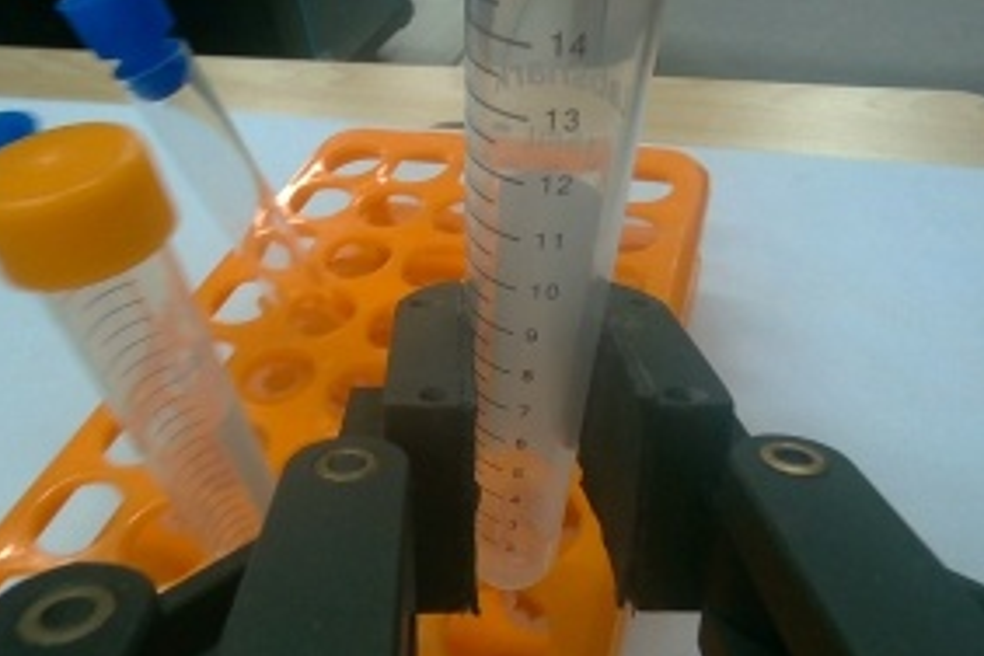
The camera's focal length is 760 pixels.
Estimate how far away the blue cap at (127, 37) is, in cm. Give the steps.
Actual span ≈ 1.4 cm
Edges: (101, 54), (169, 12)
Apparent span = √((169 − 101)² + (54 − 12)²) = 80 px
Depth = focal length × actual span / apparent span = 760 × 1.4 / 80 = 13.3 cm
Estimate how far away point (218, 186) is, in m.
0.161
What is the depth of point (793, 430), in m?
0.209
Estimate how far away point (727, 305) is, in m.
0.246
